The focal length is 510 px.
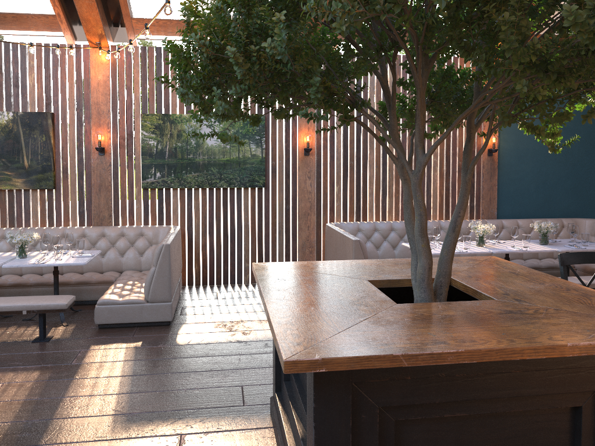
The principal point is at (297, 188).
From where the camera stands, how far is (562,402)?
2166 millimetres

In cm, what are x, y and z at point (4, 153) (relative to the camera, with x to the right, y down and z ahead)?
(-373, -45, 655)

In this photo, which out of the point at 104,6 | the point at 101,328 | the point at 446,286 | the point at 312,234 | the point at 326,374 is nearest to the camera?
the point at 326,374

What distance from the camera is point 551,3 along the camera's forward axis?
6.32ft

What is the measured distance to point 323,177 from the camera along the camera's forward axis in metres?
7.25

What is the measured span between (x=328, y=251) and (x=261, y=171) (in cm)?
142

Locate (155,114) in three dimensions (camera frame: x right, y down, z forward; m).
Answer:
(-1.88, -0.98, 6.81)

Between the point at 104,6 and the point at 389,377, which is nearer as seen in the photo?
the point at 389,377

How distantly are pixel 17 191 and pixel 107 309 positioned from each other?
254cm

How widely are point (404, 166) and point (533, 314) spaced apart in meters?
1.00

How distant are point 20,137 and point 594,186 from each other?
8256 mm

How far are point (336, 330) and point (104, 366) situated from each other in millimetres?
2920

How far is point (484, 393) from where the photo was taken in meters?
2.07

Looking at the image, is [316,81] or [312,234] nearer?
[316,81]

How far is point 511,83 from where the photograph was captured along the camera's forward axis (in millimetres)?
2277

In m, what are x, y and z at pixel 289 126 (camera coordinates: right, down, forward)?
(-0.12, -0.86, 7.15)

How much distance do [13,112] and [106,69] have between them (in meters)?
1.27

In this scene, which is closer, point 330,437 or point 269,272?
point 330,437

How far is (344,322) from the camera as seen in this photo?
2.19 metres

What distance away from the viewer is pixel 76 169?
6.81 m

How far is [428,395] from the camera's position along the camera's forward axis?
2031 millimetres

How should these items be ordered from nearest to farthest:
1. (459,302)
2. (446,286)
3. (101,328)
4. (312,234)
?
(459,302), (446,286), (101,328), (312,234)

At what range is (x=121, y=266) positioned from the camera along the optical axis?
21.6ft
